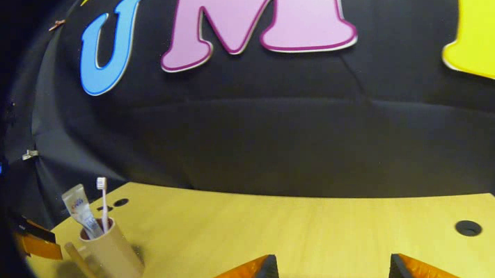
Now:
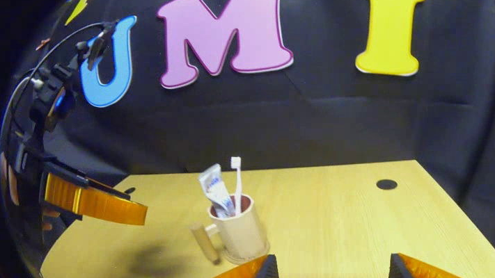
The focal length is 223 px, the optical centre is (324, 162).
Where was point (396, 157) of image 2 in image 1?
[470, 190]
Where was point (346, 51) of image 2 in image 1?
[429, 39]
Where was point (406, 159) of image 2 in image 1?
[481, 192]
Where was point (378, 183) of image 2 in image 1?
[457, 225]
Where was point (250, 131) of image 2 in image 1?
[280, 140]
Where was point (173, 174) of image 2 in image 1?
[175, 189]
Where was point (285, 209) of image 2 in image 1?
[327, 271]
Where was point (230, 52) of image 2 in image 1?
[262, 23]
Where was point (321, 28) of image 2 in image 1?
[396, 2]
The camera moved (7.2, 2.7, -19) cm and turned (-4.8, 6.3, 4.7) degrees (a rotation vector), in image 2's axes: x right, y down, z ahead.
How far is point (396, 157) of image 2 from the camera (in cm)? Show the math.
Same point in image 1: (470, 190)
Lens distortion: too large to triangulate
Depth by eye ≈ 64.9 cm
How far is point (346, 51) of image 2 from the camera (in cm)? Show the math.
Same point in image 1: (429, 39)
Lens distortion: too large to triangulate
Depth by eye ≈ 47.4 cm
